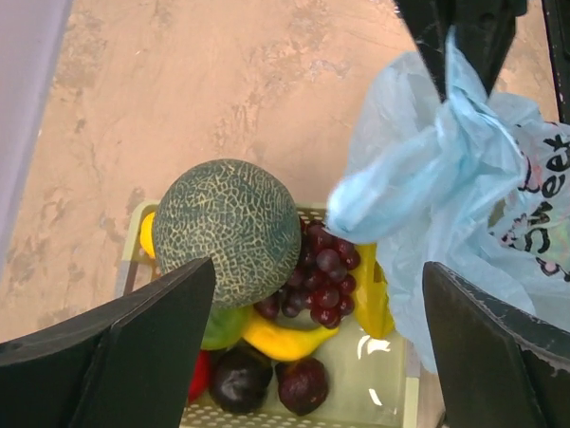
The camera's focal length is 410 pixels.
[request] Tapping the green basket at [133, 256] on its right edge sends it which way, toward the centre or away from the centre of the image?
[reply] Away from the centre.
[request] Pushing it away from the image centre, which direction does the green basket at [133, 256] go: right or left?
[reply] Left.
